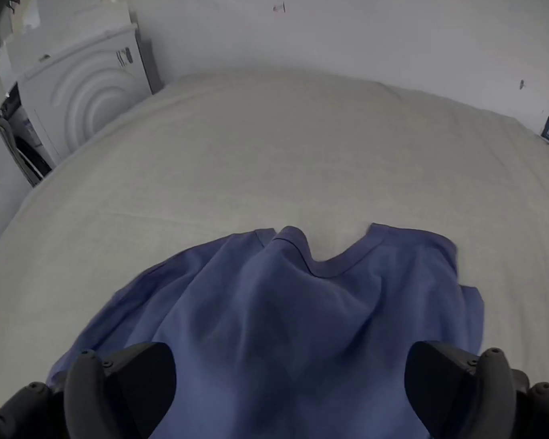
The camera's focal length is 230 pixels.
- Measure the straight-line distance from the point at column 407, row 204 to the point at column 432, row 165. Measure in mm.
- 117 mm
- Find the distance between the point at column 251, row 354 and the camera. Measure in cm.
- 12.8 cm
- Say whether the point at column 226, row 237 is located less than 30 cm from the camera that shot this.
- Yes
